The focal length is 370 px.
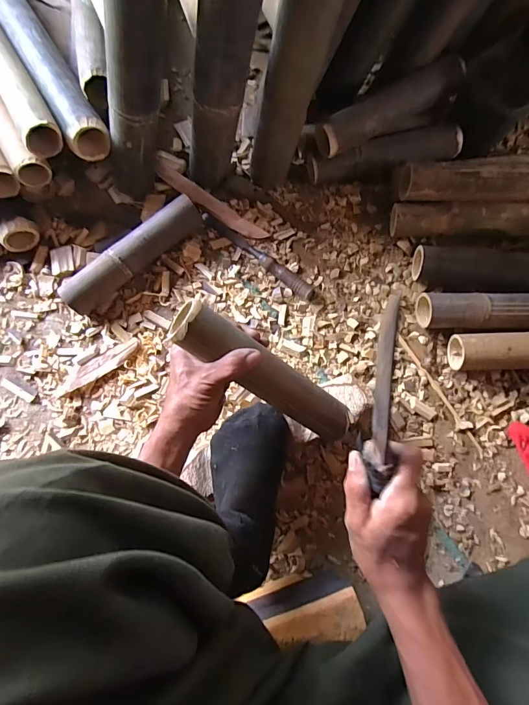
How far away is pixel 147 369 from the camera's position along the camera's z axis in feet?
1.996

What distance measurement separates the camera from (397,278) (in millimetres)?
638

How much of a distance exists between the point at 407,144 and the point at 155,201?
1.489ft

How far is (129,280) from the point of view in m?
0.642

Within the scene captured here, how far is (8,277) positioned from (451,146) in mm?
805

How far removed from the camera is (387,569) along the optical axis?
34.0 cm

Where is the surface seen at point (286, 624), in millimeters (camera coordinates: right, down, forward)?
(27, 326, 442)

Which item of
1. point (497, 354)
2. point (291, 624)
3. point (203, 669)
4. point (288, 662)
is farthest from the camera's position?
point (497, 354)

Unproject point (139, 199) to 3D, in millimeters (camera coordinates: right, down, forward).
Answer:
(-234, -286, 690)

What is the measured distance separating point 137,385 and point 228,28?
489 millimetres

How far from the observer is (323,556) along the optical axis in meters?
0.544

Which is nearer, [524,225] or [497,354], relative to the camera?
[497,354]

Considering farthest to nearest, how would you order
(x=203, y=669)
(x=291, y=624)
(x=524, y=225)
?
(x=524, y=225)
(x=291, y=624)
(x=203, y=669)

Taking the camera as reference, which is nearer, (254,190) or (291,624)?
(291,624)

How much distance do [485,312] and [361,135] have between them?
0.343 metres

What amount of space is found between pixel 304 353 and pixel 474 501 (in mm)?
342

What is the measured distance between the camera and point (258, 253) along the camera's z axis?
0.651m

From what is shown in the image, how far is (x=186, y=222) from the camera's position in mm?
629

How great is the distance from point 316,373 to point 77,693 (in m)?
0.518

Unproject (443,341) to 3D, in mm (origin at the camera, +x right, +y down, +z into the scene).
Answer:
(295, -19, 605)

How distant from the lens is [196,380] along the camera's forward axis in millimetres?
403

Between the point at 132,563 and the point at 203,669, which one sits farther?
the point at 203,669

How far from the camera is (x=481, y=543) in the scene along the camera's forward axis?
1.788 ft
